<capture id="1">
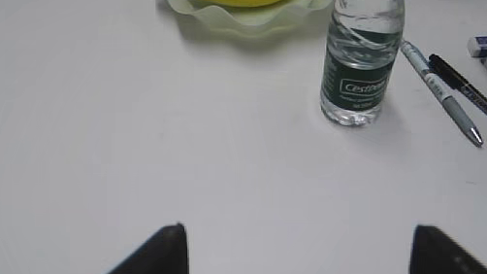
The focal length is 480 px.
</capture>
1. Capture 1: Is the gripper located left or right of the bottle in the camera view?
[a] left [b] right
a
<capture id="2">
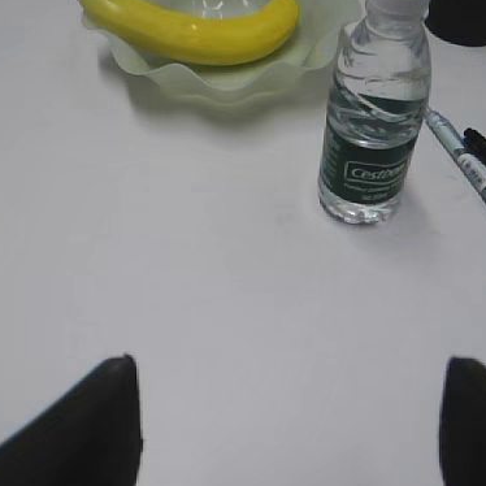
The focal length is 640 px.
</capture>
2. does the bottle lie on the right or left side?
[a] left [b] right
b
